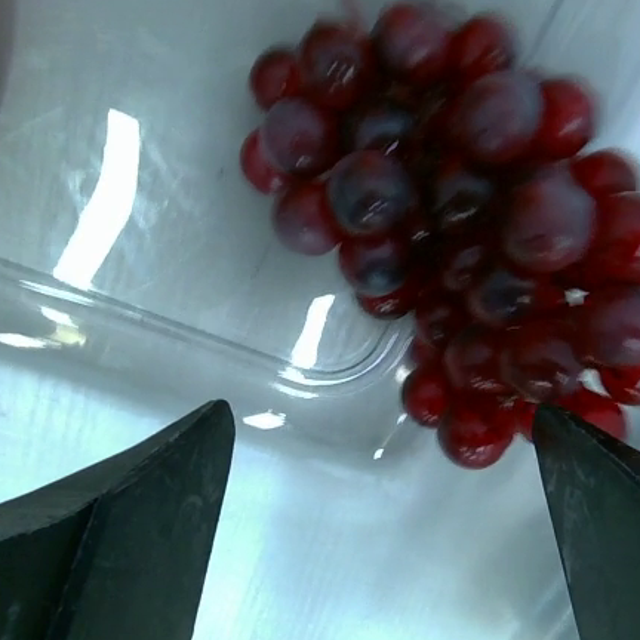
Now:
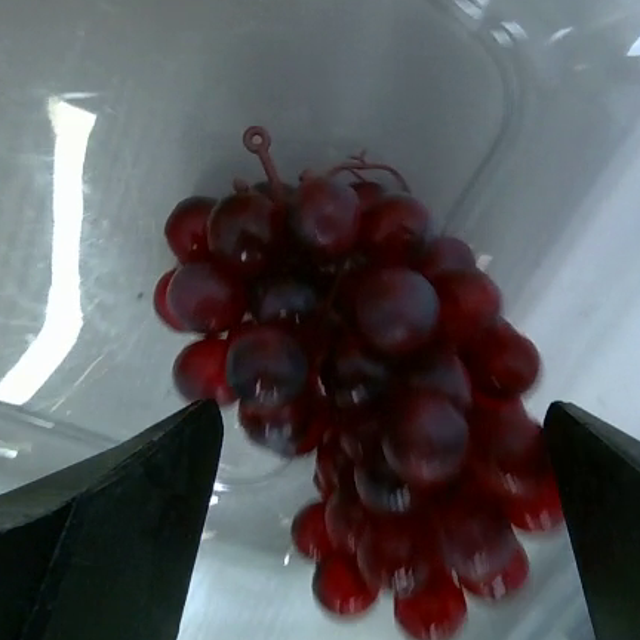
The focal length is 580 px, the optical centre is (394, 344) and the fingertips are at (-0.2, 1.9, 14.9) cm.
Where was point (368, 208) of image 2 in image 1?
[455, 29]
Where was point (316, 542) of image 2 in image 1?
[433, 398]
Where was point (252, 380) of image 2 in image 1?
[359, 201]
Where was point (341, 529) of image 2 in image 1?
[463, 370]
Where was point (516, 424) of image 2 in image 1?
[638, 198]
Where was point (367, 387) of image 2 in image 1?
[473, 204]
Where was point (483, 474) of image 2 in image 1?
[608, 260]
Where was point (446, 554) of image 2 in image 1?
[591, 351]
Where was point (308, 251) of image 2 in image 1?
[399, 77]
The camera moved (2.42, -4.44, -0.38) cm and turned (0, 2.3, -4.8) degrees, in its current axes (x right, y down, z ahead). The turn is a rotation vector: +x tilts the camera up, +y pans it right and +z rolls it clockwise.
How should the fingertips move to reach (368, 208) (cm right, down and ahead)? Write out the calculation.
In image 1: (455, 29)
Lens distortion: small
With the camera's turn undone = (455, 29) rotated by (0, -2.3, 4.8) degrees = (458, 36)
Parallax in y = 36 - 208 = -172 px
Pixels from centre = 36 - 344 = -308 px
Depth = (focal length * move down - pixels from centre * move ahead) / parallax = (580 * (-4.44) - (-308) * (-0.38)) / (-172) = (-2575.2 - 117.04) / (-172) = -2692.24 / (-172) = 15.7 cm
Right of the camera = (x - centre x) * depth / focal length = (368 - 394) * 15.7 / 580 = -0.7 cm
Down from the camera = (y - centre y) * depth / focal length = (208 - 344) * 15.7 / 580 = -3.7 cm
Offset = (right, down, depth) - fingertips = (-0.7, -3.7, 15.7) - (-0.2, 1.9, 14.9) = (-0.5, -5.6, 0.8) cm
Between the fingers? no
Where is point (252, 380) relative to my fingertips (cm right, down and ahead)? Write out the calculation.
In image 1: (359, 201)
Lens distortion: small
With the camera's turn undone = (359, 201) rotated by (0, -2.3, 4.8) degrees = (348, 197)
Parallax in y = 197 - 380 = -183 px
Pixels from centre = 197 - 344 = -147 px
Depth = (focal length * move down - pixels from centre * move ahead) / parallax = (580 * (-4.44) - (-147) * (-0.38)) / (-183) = (-2575.2 - 55.86) / (-183) = -2631.06 / (-183) = 14.4 cm
Right of the camera = (x - centre x) * depth / focal length = (252 - 394) * 14.4 / 580 = -3.5 cm
Down from the camera = (y - centre y) * depth / focal length = (380 - 344) * 14.4 / 580 = 0.9 cm
Offset = (right, down, depth) - fingertips = (-3.5, 0.9, 14.4) - (-0.2, 1.9, 14.9) = (-3.3, -1.0, -0.5) cm
Between the fingers? maybe
